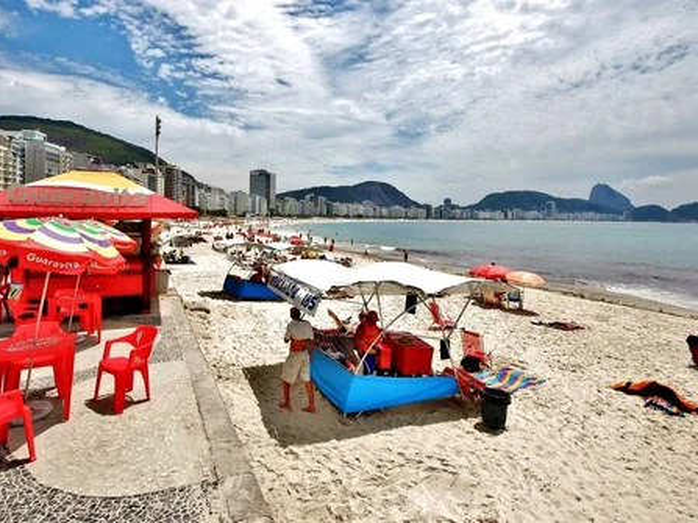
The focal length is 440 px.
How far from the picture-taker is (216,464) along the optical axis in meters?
4.24

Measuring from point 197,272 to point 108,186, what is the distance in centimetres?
1278

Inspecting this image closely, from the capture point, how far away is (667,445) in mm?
7055

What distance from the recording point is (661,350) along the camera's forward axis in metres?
13.4

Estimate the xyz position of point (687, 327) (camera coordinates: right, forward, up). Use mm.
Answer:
(12609, 17551, -2463)

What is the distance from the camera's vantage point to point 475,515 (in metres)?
4.73

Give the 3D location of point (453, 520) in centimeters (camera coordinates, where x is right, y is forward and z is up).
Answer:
(105, 458, -263)

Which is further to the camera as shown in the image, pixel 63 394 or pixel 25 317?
pixel 25 317

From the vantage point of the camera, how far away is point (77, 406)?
17.6 ft

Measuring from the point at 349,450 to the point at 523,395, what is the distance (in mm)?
4197

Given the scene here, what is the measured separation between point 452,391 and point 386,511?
3273 millimetres

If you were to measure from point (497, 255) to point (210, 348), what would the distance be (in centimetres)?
5531

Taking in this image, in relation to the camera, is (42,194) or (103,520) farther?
(42,194)

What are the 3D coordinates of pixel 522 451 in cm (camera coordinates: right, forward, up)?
(236, 628, -262)

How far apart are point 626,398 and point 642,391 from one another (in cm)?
44

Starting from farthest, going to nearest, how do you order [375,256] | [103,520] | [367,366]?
[375,256], [367,366], [103,520]

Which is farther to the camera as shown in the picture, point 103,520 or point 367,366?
point 367,366

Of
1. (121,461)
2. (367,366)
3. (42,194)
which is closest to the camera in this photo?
(121,461)

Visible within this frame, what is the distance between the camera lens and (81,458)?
424cm

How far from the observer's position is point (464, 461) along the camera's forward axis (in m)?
5.80

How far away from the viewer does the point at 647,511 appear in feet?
17.4

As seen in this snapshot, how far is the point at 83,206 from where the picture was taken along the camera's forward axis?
9392 mm

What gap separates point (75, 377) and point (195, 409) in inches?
90.7
